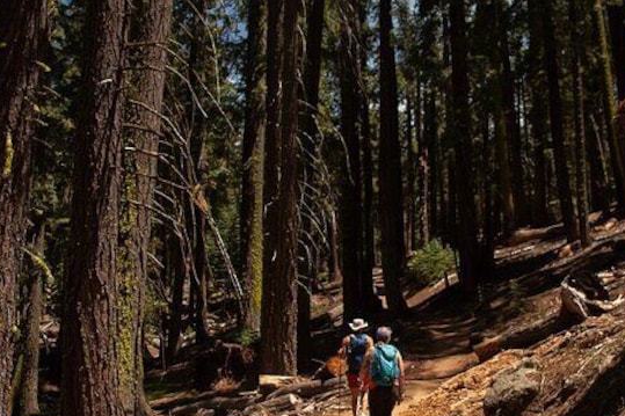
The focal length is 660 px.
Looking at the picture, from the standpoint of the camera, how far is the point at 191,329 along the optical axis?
3675cm

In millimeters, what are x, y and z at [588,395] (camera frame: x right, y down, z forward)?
(2788, 1897, 6485)

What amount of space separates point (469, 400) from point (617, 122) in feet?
16.1

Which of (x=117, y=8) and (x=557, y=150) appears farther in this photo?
(x=557, y=150)

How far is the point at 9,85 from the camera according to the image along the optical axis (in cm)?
514

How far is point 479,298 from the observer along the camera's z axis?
18115 millimetres

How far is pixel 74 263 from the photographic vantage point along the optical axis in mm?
8102

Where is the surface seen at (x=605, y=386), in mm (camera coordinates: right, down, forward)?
(2889, 1758, 6315)

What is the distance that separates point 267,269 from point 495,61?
16553 mm

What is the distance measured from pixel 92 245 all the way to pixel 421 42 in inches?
653

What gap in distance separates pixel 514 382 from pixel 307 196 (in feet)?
21.7

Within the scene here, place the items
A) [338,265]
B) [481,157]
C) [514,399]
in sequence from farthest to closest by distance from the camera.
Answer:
1. [338,265]
2. [481,157]
3. [514,399]

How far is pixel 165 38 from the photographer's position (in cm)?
929

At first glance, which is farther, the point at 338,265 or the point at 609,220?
the point at 338,265

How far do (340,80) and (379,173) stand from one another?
308 cm

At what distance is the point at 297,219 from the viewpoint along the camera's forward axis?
506 inches

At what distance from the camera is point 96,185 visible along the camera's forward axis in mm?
8130

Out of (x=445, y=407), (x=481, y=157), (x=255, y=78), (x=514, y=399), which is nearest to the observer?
(x=514, y=399)

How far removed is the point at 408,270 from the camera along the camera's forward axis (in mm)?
30101

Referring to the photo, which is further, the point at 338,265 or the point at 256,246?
the point at 338,265

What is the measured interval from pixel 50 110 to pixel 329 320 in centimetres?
1343

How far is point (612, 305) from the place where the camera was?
9506 mm

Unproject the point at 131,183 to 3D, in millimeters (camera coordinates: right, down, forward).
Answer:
(-2470, -328, 9302)
